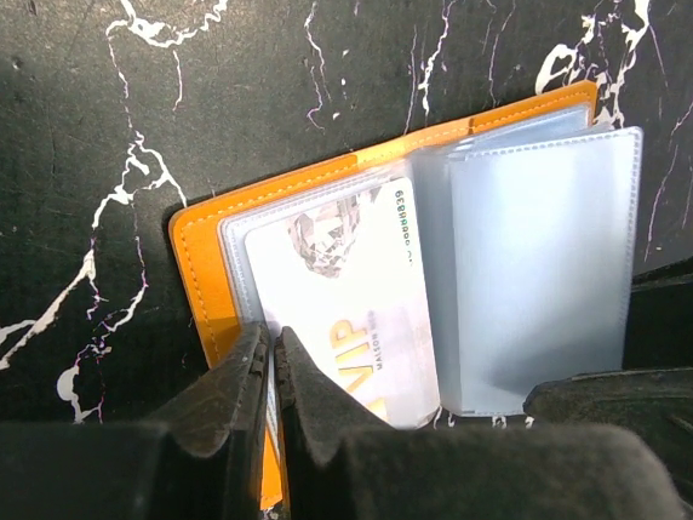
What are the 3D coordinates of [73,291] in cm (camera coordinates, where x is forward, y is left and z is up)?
(12.1, 6.7, -0.8)

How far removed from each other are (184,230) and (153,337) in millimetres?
31

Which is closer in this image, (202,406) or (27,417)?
(202,406)

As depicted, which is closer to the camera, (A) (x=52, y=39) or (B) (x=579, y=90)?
(A) (x=52, y=39)

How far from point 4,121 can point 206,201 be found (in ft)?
0.161

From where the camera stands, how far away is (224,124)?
0.431 ft

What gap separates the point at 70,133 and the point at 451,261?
0.114 meters

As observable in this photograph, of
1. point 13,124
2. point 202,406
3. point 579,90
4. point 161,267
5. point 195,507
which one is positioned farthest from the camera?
point 579,90

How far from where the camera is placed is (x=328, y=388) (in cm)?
9.5

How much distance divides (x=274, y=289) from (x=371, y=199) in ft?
0.128

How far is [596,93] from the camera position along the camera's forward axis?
21.2 cm

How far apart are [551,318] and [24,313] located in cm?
15.5

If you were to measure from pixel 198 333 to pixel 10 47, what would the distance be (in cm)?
8.3

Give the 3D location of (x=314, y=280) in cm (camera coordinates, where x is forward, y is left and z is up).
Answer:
(15.1, 1.0, -0.6)

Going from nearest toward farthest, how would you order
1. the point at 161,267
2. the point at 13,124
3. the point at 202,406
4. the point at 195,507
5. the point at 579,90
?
1. the point at 195,507
2. the point at 202,406
3. the point at 13,124
4. the point at 161,267
5. the point at 579,90

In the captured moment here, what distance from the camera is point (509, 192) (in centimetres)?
16.2

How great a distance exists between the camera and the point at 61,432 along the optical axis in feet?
0.101

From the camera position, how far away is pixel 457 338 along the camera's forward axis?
6.98 inches

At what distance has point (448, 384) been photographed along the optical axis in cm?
18.6

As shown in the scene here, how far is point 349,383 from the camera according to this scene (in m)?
0.166

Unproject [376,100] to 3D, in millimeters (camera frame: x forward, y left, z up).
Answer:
(156, -8, 46)

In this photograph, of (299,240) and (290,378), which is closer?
(290,378)

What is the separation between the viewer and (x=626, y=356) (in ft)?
0.674
